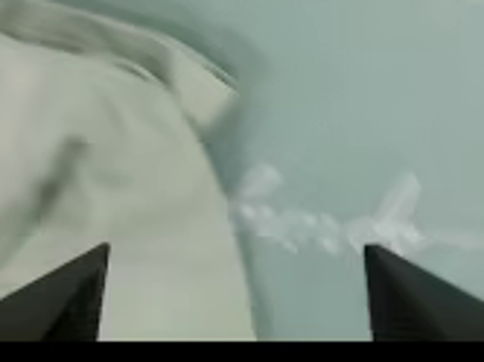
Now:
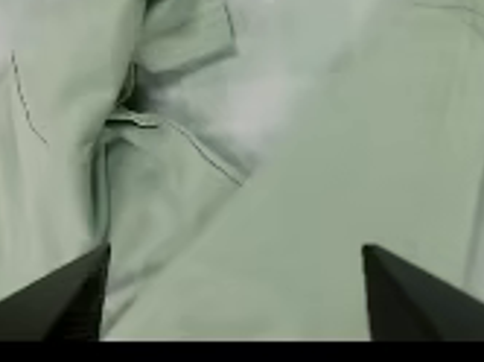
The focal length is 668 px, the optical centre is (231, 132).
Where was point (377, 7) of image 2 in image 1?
out of view
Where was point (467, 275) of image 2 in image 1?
out of view
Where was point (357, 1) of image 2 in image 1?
out of view
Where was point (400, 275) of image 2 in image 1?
on the gripper
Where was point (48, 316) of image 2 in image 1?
on the gripper
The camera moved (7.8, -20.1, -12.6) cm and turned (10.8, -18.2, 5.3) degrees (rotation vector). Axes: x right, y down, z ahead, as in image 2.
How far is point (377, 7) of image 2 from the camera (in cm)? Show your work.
In image 1: out of view, so can't triangulate
Depth by eye ≈ 31.2 cm
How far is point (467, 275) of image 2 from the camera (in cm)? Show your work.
In image 1: out of view, so can't triangulate
Depth by eye ≈ 31.6 cm
